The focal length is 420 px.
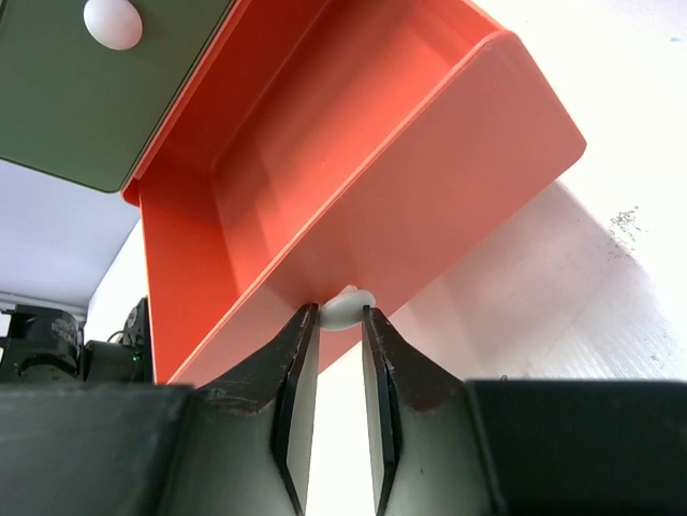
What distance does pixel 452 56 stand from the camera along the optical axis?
0.18 metres

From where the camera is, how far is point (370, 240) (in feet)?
0.43

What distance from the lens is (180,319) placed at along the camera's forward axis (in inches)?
8.24

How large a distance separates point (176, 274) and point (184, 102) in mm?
90

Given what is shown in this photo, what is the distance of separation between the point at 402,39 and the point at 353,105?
1.56 inches

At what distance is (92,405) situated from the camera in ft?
0.11

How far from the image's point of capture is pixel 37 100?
191mm

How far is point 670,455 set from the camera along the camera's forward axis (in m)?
0.03

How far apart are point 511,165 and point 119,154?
0.20m

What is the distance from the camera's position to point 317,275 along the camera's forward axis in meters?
0.14

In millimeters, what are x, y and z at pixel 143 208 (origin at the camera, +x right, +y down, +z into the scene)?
(-113, -28, 242)

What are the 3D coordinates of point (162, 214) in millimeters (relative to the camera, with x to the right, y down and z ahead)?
(-106, -25, 251)

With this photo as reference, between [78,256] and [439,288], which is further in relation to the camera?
[78,256]

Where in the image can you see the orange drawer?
[354,161]

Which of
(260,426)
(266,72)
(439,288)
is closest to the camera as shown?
(260,426)

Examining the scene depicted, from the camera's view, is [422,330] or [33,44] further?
[422,330]

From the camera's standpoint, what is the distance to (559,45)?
23.5 cm

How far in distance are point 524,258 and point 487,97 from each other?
5.22 inches
